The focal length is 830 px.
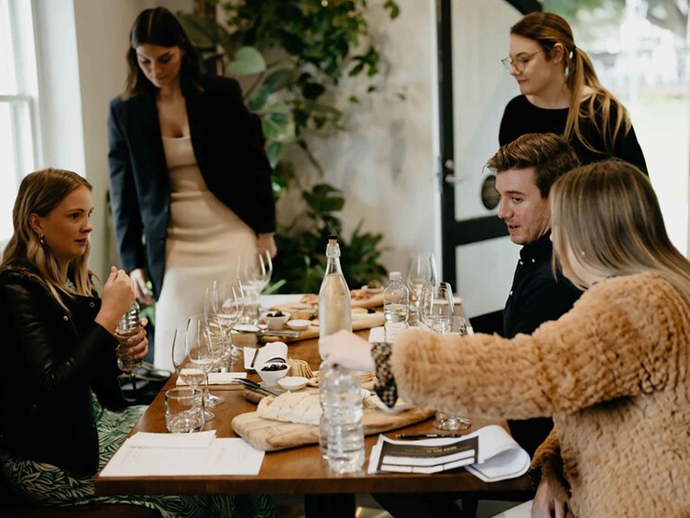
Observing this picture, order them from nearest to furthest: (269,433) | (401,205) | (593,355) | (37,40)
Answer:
(593,355) < (269,433) < (37,40) < (401,205)

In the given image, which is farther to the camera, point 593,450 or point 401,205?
point 401,205

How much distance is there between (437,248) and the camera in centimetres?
462

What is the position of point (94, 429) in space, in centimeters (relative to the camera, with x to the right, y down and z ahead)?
(-60, 41, 199)

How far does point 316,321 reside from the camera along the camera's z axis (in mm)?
2602

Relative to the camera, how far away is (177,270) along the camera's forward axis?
330 cm

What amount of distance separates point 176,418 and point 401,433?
1.56 ft

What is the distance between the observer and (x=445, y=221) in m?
4.48

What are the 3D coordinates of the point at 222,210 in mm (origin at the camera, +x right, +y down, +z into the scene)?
(-491, -194, 3323)

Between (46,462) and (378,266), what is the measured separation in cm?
313

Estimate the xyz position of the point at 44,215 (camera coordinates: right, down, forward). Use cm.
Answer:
(-77, -11, 212)

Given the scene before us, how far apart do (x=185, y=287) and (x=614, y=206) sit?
2.18 meters

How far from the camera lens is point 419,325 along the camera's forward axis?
221 centimetres

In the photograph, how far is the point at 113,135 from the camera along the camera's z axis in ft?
10.8

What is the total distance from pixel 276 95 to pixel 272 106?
1.84ft

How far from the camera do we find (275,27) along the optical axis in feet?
15.2

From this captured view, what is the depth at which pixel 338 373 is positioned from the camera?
155 centimetres

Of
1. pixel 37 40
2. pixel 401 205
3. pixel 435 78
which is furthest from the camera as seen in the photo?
pixel 401 205

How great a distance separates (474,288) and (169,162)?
6.97 feet

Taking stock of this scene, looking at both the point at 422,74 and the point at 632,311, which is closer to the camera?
the point at 632,311

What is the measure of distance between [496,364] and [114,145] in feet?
7.84

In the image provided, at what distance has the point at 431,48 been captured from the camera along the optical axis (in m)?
4.98

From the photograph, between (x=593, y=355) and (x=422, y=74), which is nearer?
(x=593, y=355)
